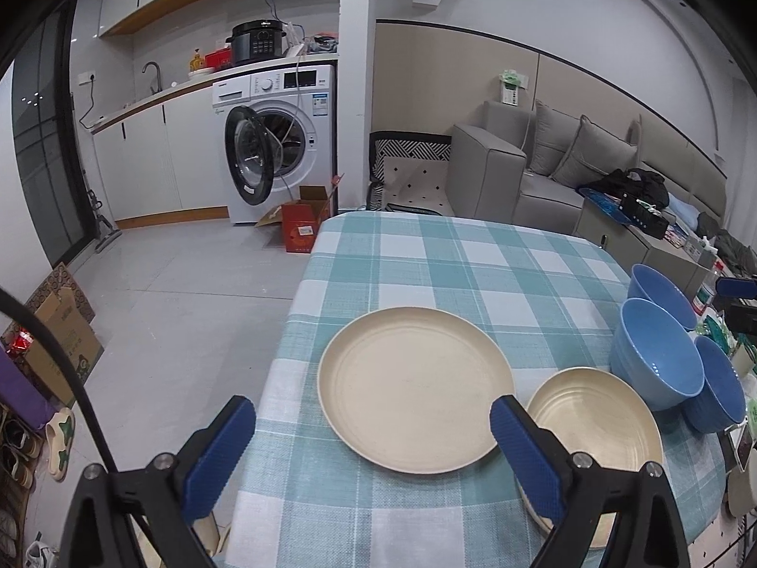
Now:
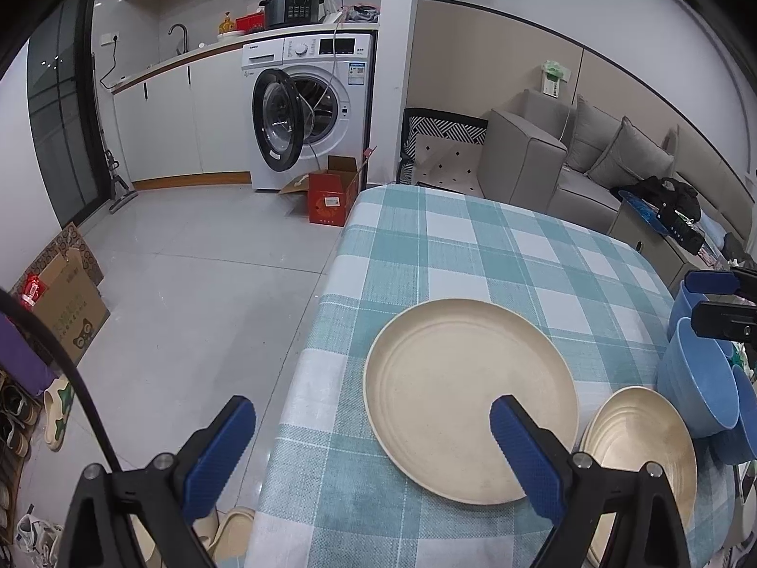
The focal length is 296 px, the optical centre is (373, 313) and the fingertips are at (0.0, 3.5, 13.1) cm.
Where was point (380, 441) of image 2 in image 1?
[334, 428]
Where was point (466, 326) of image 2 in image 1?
[409, 329]
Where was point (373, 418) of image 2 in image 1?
[327, 410]
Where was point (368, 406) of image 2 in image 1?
[322, 400]
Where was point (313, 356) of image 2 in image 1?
[280, 364]
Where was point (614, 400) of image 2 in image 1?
[555, 381]
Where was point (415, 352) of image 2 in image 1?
[364, 355]
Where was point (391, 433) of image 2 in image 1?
[344, 421]
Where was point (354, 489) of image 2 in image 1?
[316, 468]
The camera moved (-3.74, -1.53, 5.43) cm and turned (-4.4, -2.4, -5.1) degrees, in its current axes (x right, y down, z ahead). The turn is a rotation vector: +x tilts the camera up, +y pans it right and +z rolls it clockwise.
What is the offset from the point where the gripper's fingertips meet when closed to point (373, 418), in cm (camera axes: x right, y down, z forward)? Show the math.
Match in image 1: (327, 410)
Lens distortion: too large to triangulate
Estimated depth ~ 20.4 cm
Right of the camera ~ 0.0 cm
Down from the camera ~ 7.5 cm
From the fingertips = (right, down, depth) - fingertips = (0.0, 7.5, 20.4) - (0.0, 3.5, 13.1) = (0.0, 4.0, 7.3) cm
Between the fingers? no
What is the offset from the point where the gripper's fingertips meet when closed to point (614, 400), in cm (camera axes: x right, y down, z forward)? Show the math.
Match in image 1: (555, 381)
Lens distortion: too large to triangulate
Estimated depth ~ 20.7 cm
Right of the camera ~ 23.5 cm
Down from the camera ~ 8.4 cm
From the fingertips = (right, down, depth) - fingertips = (23.5, 8.4, 20.7) - (0.0, 3.5, 13.1) = (23.5, 4.9, 7.6) cm
Between the fingers? no
